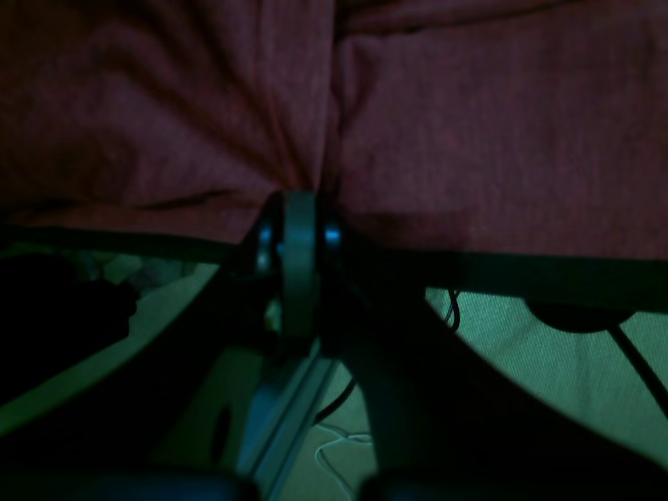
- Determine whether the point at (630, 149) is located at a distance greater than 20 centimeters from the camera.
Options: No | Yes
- No
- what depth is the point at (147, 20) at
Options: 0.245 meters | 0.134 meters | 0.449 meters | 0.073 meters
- 0.134 meters
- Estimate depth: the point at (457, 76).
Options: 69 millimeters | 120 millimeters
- 120 millimeters
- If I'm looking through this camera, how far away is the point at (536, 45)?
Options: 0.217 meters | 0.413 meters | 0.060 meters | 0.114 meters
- 0.114 meters
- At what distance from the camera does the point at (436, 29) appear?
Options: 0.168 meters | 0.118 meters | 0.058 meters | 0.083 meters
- 0.118 meters
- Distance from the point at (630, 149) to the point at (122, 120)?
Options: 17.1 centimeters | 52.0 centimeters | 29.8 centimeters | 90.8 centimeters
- 17.1 centimeters
